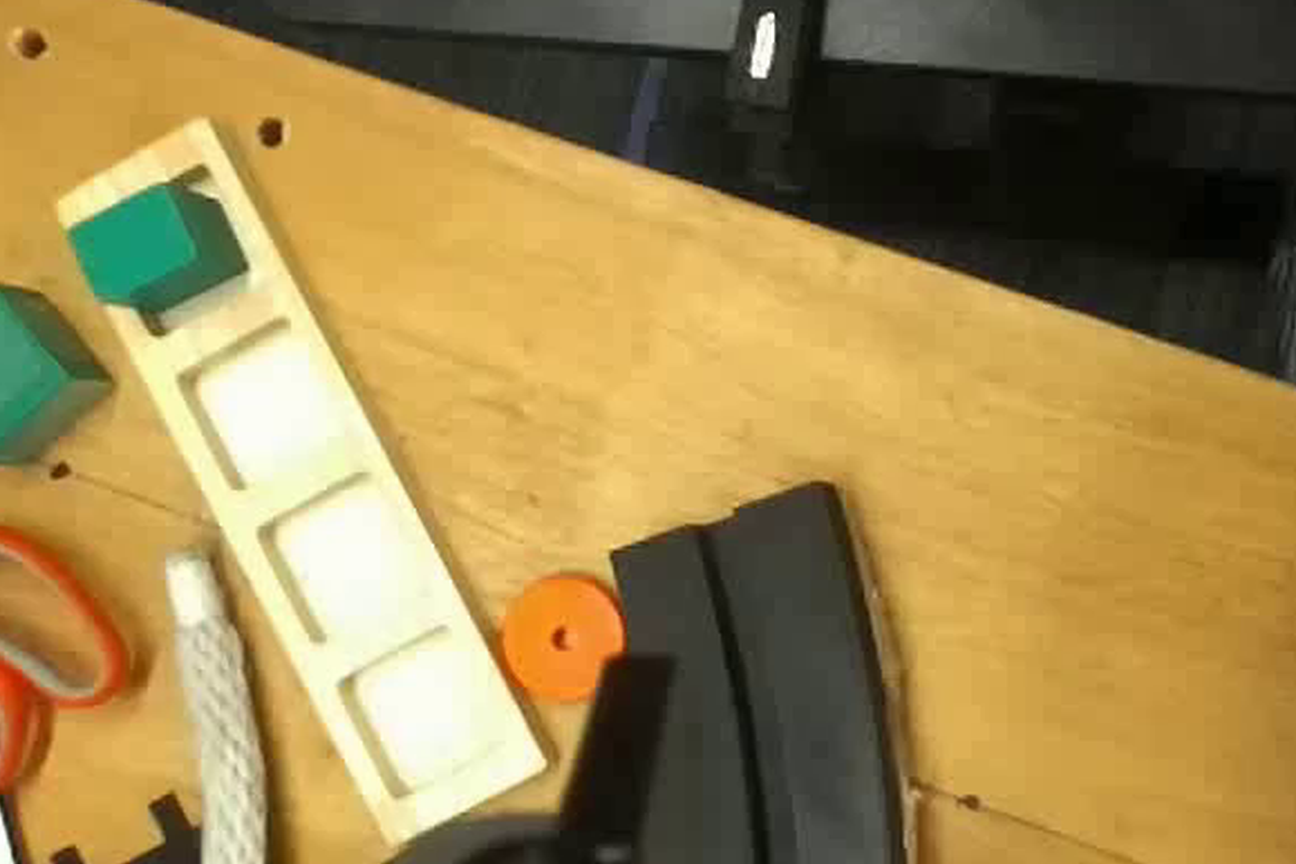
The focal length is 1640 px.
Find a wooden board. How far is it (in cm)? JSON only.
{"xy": [238, 363], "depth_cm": 49.2}
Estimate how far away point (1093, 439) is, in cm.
47.3
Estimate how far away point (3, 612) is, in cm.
49.8
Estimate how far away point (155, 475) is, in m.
0.499
